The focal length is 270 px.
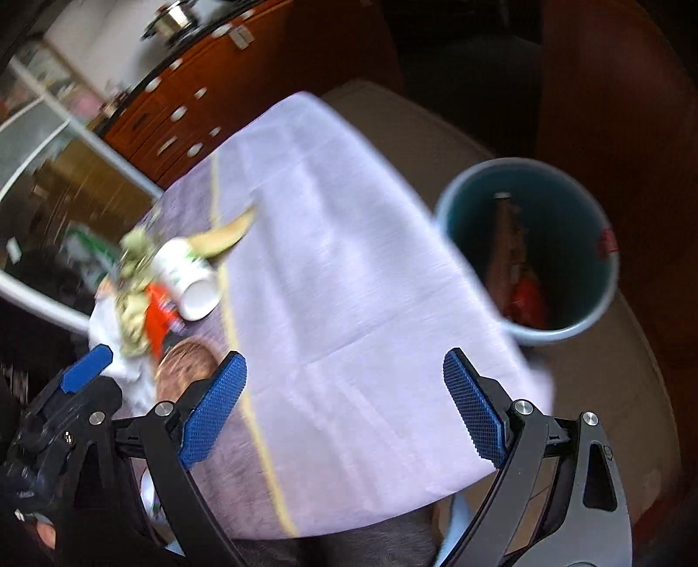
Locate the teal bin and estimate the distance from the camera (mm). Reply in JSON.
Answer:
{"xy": [572, 218], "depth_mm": 261}

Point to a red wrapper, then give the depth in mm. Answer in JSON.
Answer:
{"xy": [528, 297], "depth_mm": 308}

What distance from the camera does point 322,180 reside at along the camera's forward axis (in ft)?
0.990

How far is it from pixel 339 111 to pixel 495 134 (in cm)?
82.6

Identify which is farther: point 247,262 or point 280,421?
point 247,262

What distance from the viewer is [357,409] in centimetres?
19.1

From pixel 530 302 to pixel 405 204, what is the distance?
0.755 feet

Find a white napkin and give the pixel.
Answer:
[105,332]

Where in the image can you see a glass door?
(44, 175)

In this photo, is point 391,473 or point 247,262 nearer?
point 391,473

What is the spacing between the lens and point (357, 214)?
261 millimetres

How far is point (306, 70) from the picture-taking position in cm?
104.6

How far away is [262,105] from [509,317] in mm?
1407

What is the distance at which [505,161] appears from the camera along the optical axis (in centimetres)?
28.1

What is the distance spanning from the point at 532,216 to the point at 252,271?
15.75 inches

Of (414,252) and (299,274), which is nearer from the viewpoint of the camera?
(414,252)

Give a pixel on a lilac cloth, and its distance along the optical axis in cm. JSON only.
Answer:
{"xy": [349, 262], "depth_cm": 24.3}

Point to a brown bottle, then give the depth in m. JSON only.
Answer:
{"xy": [508, 236], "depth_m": 0.303}

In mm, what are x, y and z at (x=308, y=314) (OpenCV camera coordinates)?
(-33, 30, 239)

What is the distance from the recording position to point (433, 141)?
2.846 feet

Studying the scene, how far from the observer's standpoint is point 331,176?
0.979 feet

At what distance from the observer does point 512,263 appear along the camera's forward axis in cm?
30.6

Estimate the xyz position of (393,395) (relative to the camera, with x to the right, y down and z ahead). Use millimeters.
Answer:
(36, 85, 186)
